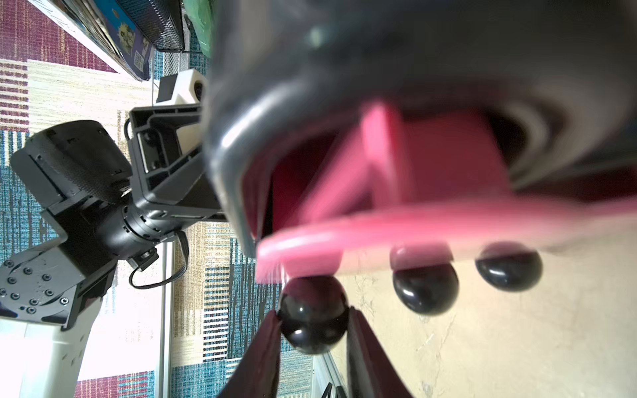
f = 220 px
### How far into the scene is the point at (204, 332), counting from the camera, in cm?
60.7 cm

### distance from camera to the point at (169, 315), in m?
0.560 m

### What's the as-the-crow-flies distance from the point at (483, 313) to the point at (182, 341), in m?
0.692 m

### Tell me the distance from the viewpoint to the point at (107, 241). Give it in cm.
21.5 cm

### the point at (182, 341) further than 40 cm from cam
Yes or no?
yes

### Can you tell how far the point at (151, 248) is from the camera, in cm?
24.4 cm

